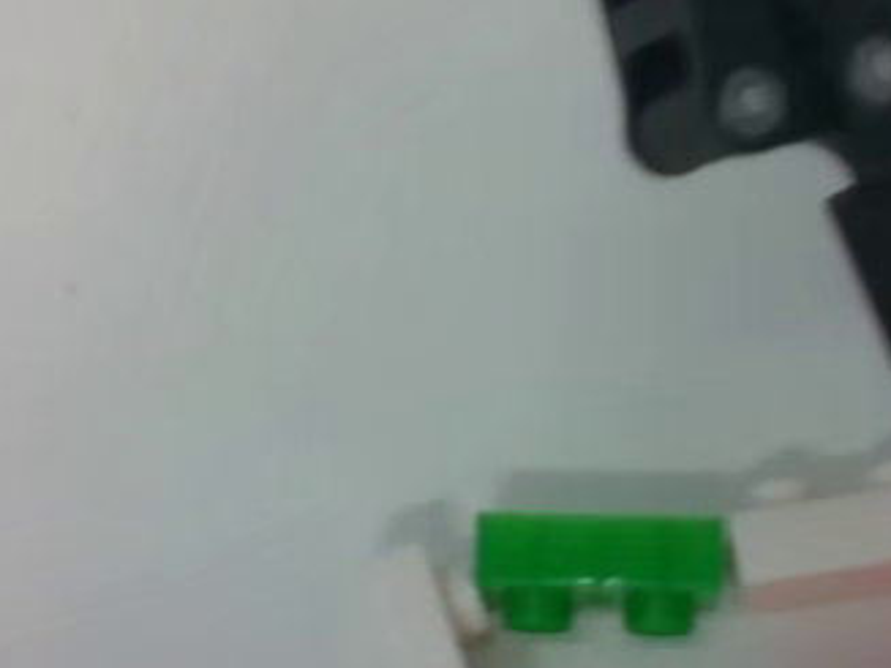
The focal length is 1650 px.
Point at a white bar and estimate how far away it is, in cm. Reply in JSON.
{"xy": [889, 538], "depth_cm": 20.7}
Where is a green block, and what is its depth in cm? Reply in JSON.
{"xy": [546, 565], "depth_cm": 20.9}
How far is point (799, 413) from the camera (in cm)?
22.6
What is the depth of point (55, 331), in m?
0.236
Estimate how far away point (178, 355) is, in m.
0.234
